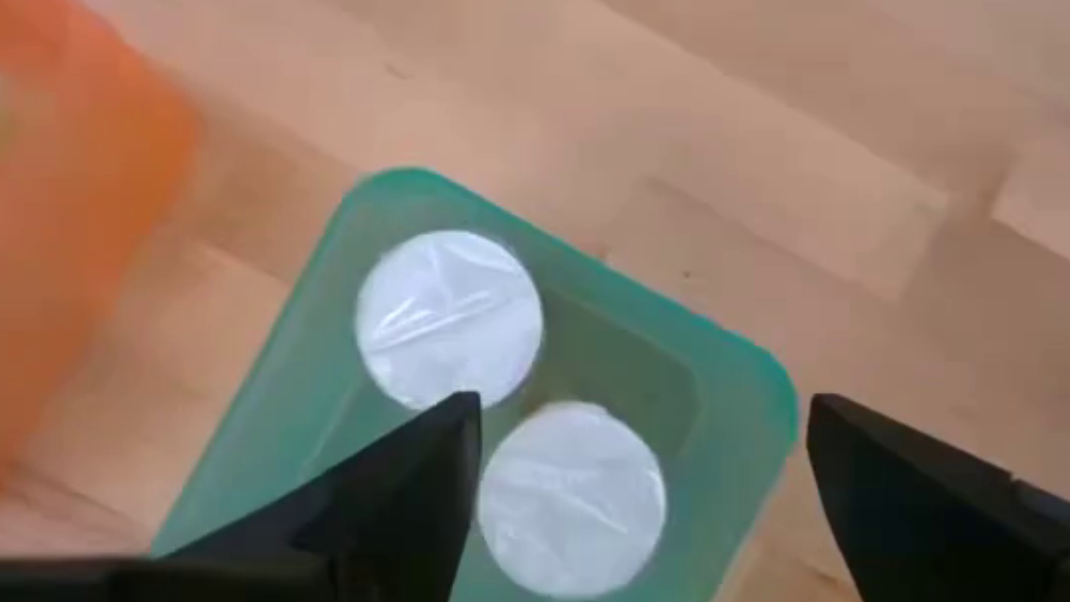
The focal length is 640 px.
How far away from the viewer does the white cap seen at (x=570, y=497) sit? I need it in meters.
0.153 meters
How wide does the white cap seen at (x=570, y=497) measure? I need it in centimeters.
4.4 centimeters
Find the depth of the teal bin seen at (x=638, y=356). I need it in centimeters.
22.5 centimeters
